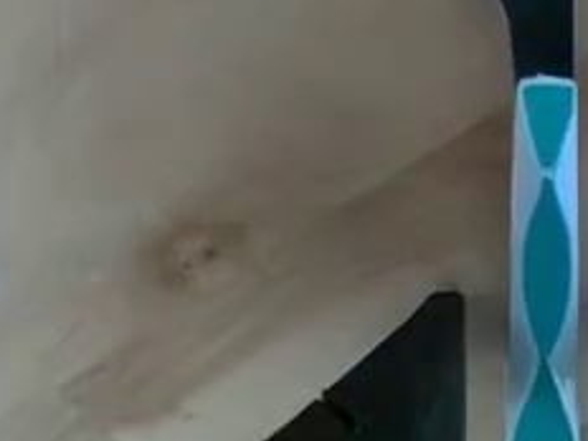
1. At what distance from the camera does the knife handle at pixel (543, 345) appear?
Approximately 98 millimetres
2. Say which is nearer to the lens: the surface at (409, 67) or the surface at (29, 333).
The surface at (409, 67)
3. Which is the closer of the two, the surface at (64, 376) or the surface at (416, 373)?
The surface at (416, 373)
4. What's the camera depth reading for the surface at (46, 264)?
Approximately 106 millimetres
